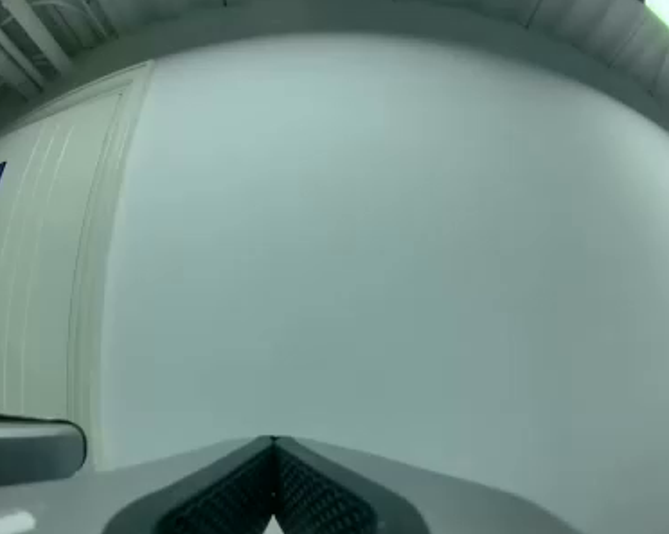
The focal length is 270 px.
**Report the depth value at the point at (92, 281). (Unit: centimeters)**
The point at (92, 281) lies at roughly 41.9 cm from the camera.

**Say how far the point at (92, 281) is from the point at (448, 112). (Unit: centimeters)**
From the point at (92, 281) to the point at (448, 112) it is 91.4 cm.

**How far is the point at (455, 117) located from the point at (184, 407)? (Unit: centimeters)**
A straight line from the point at (455, 117) to the point at (184, 407) would be 87.2 cm long.

**What distance is there between the point at (202, 311) and the point at (430, 365)? (Unit: centimeters)**
As the crow flies, the point at (202, 311) to the point at (430, 365) is 40.2 cm.

**Report the depth value at the point at (202, 311). (Unit: centimeters)**
The z-distance from the camera to the point at (202, 311) is 42.5 cm.

**For this image, determine the depth of the point at (448, 112). (Unit: centimeters)**
The point at (448, 112) has a depth from the camera of 65.5 cm.

